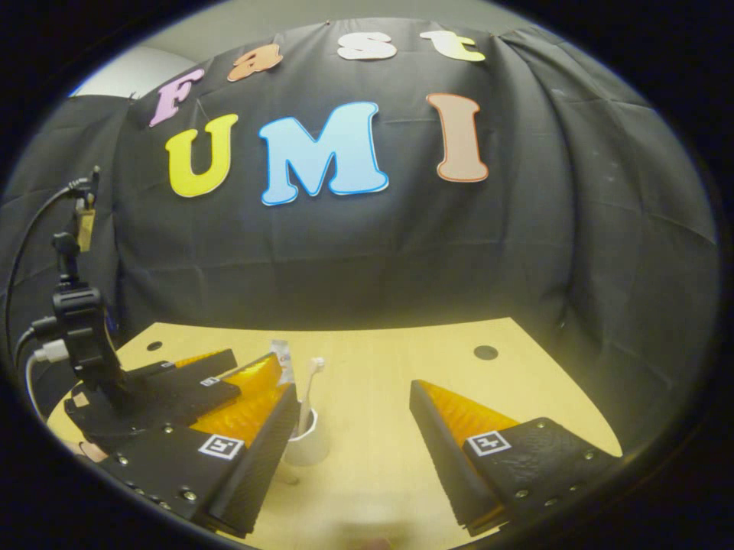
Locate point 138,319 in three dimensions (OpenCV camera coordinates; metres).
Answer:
(-0.949, 0.181, 0.708)

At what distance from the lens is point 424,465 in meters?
0.219

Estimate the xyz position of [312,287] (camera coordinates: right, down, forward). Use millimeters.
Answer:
(-155, 39, 706)

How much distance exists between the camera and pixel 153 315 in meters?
0.747

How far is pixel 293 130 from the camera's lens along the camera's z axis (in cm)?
57.9

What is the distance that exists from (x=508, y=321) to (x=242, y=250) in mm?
793

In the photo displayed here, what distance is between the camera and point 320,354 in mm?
496

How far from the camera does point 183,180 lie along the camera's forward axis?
2.150ft

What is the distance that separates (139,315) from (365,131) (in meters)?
1.120

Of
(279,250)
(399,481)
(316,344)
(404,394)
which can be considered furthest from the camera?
(279,250)

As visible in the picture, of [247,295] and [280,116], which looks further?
[247,295]

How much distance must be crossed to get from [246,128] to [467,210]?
0.697m

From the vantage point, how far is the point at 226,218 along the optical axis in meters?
0.683

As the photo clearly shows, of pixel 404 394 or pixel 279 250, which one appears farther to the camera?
pixel 279 250

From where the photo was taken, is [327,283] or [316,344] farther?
[327,283]

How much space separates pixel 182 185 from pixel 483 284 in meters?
1.042

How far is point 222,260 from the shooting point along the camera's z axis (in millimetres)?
727

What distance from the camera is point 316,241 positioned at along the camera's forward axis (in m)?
0.665

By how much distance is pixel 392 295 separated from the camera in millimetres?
684

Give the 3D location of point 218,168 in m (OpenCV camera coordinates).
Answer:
(-0.461, -0.404, 0.639)

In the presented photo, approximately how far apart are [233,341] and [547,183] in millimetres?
952

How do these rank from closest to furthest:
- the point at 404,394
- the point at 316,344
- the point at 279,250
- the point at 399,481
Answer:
1. the point at 399,481
2. the point at 404,394
3. the point at 316,344
4. the point at 279,250

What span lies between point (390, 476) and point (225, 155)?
949 millimetres
